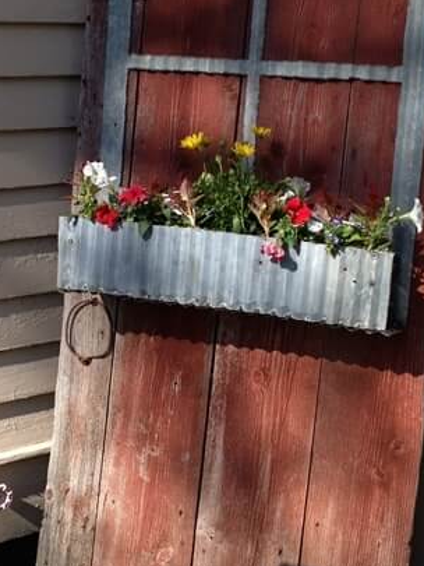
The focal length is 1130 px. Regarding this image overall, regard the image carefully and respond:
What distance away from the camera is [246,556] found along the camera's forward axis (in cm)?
286

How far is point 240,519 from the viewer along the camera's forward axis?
287cm

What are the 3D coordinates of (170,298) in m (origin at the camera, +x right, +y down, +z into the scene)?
(-0.10, 0.04, 2.75)

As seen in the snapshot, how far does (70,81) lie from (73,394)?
865mm

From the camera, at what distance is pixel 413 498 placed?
2.69 meters

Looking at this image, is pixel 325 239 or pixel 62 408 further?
pixel 62 408

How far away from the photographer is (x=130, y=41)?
9.81ft

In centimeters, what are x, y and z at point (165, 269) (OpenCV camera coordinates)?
(-11, -3, 272)

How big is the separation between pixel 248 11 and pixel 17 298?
1007 millimetres

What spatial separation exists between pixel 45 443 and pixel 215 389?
65cm

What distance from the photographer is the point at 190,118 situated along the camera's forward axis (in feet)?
9.63

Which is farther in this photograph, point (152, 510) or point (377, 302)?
point (152, 510)

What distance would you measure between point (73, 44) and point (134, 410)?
102 cm

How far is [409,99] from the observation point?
2.64m

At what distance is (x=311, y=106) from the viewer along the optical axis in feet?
9.12

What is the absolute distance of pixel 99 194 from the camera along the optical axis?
282cm

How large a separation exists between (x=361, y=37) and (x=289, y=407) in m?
0.92

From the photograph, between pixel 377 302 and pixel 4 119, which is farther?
pixel 4 119

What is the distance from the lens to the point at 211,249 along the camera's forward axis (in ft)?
8.73

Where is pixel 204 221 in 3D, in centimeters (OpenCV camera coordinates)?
(-2, -15, 274)

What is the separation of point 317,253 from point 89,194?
633 millimetres
